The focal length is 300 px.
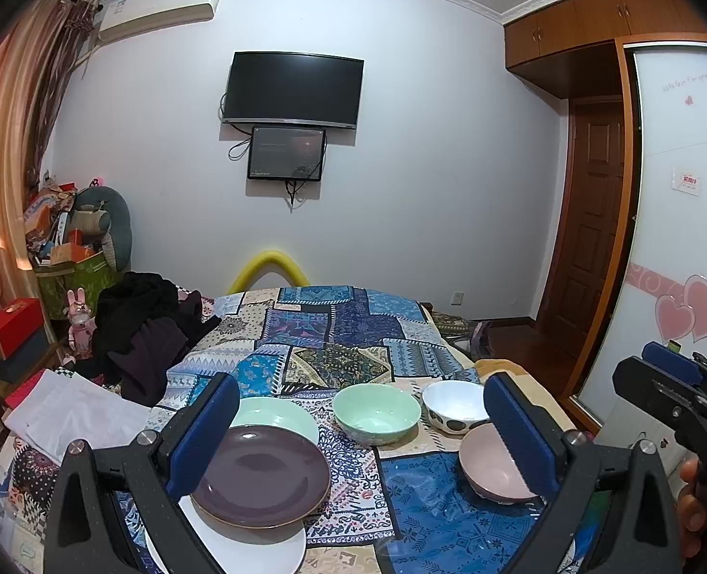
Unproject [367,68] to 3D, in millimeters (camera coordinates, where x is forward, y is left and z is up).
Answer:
(1359, -71, 1252)

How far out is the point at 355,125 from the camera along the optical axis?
1417mm

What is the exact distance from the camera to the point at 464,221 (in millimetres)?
1808

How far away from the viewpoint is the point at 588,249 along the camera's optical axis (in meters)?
1.598

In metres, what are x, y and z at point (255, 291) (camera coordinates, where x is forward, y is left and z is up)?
(1.008, 0.347, -0.016)

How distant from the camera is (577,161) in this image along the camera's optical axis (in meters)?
1.608

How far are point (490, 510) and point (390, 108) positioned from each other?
1.785 m

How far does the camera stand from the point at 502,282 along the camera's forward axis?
2.058 metres

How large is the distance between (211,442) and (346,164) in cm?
163.1

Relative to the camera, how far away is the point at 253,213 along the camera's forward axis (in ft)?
4.978

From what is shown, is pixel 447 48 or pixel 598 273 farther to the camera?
pixel 598 273

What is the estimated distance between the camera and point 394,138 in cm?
153.9

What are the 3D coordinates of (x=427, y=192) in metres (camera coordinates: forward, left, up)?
(1.692, -0.442, 0.572)

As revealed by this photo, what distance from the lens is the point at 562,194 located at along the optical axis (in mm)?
1821

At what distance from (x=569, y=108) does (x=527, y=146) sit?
62.4 centimetres

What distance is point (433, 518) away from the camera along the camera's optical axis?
0.274m

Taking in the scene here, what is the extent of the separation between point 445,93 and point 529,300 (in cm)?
176.2

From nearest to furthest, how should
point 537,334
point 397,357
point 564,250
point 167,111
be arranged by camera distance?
point 397,357 < point 167,111 < point 564,250 < point 537,334

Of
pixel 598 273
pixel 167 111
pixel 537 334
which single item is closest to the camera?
pixel 167 111

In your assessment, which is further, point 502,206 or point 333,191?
point 502,206

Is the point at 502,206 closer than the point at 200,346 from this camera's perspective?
No

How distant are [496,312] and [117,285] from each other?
2.365m

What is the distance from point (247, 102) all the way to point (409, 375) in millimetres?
1473
